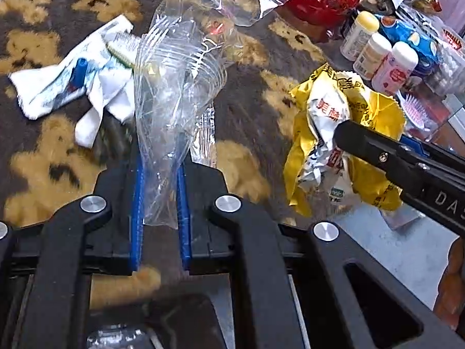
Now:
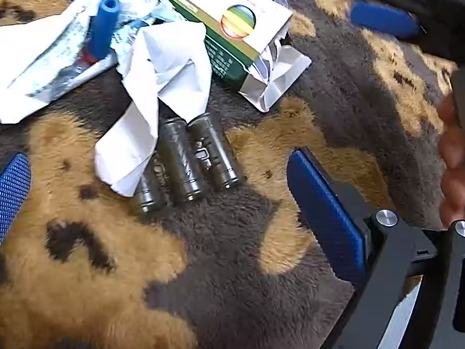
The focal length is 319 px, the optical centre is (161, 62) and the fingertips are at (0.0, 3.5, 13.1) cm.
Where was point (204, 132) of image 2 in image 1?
[130, 126]
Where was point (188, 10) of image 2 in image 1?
[125, 63]
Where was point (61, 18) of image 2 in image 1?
[58, 67]
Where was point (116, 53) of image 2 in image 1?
[86, 86]
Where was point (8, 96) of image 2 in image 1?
[31, 106]
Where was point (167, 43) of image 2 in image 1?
[110, 80]
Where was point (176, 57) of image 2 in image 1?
[114, 87]
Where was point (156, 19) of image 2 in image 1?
[108, 67]
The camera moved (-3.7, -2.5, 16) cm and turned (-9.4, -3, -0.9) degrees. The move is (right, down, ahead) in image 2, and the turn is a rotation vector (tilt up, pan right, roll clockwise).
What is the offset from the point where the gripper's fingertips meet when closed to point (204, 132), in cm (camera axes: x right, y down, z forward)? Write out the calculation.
Same point in image 1: (130, 126)
Lens distortion: small
Without the rotation = (130, 126) rotated by (9.4, 3, 0.9) degrees = (147, 72)
Disparity in y = 72 - 132 = -60 px
Pixels from centre = 72 - 62 = 10 px
Depth = (focal length * move down - pixels from centre * move ahead) / disparity = (319 * (-2.5) - 10 * 16) / (-60) = (-797.5 - 160) / (-60) = -957.5 / (-60) = 16.0 cm
Right of the camera = (x - centre x) * depth / focal length = (204 - 161) * 16.0 / 319 = 2.2 cm
Down from the camera = (y - centre y) * depth / focal length = (132 - 62) * 16.0 / 319 = 3.5 cm
From the fingertips = (right, down, depth) - fingertips = (2.2, 3.5, 16.0) - (0.0, 3.5, 13.1) = (2.2, 0.0, 2.9) cm
Would the fingertips close on that exact spot? no
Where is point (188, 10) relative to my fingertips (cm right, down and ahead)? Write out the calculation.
Same point in image 1: (125, 63)
Lens distortion: small
Without the rotation = (125, 63) rotated by (9.4, 3, 0.9) degrees = (142, 10)
Disparity in x = 142 - 188 = -46 px
Pixels from centre = 142 - 161 = -19 px
Depth = (focal length * move right - pixels from centre * move ahead) / disparity = (319 * (-3.7) - (-19) * 16) / (-46) = (-1180.3 - (-304)) / (-46) = -876.3 / (-46) = 19.1 cm
Right of the camera = (x - centre x) * depth / focal length = (188 - 161) * 19.1 / 319 = 1.6 cm
Down from the camera = (y - centre y) * depth / focal length = (10 - 62) * 19.1 / 319 = -3.1 cm
From the fingertips = (right, down, depth) - fingertips = (1.6, -3.1, 19.1) - (0.0, 3.5, 13.1) = (1.6, -6.6, 6.0) cm
Would the fingertips close on that exact spot? no
